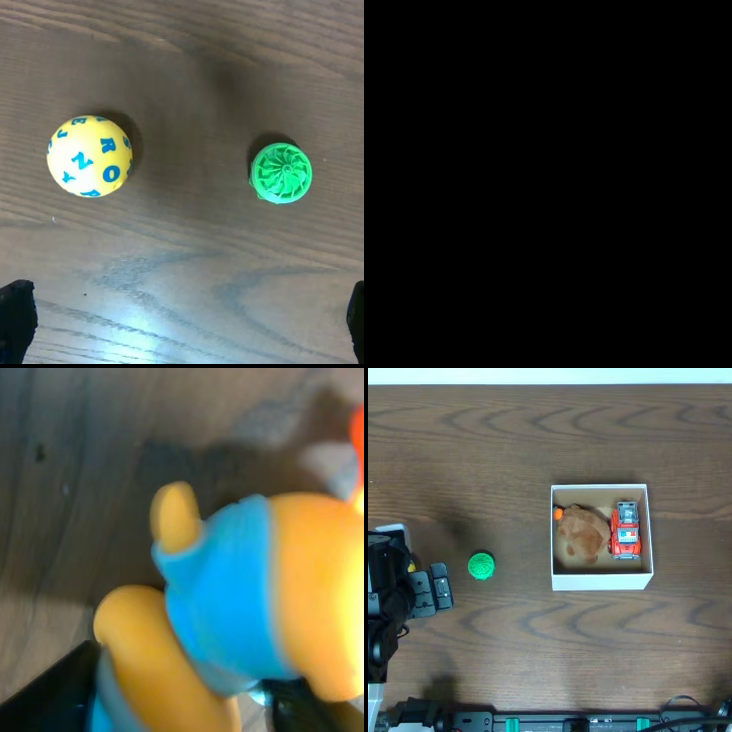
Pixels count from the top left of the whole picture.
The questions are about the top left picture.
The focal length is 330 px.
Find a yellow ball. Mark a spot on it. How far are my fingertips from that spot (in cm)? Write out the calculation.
Where the fingertips would meet: at (184, 299), depth ≈ 9.5 cm
Yellow ball: at (89, 155), depth ≈ 23.6 cm
Ahead = object depth − fingertip depth = 23.6 − 9.5 = 14.1 cm
Right of the fingertips ≈ -6.9 cm
Down from the fingertips ≈ -5.4 cm
Total distance = √(ahead² + right² + down²) = √(14.1² + (-6.9)² + (-5.4)²) = 16.6 cm
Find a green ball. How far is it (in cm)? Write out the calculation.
Location: (281, 173)
Opposite edges: (250, 173), (311, 173)
Apparent size = 311 − 250 = 61 px
Actual size ≈ 5.2 cm
Distance from the camera = focal length × actual size / apparent size = 330 × 5.2 / 61 = 28.1 cm
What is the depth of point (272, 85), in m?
0.314
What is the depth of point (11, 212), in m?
0.292
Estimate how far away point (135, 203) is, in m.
0.296
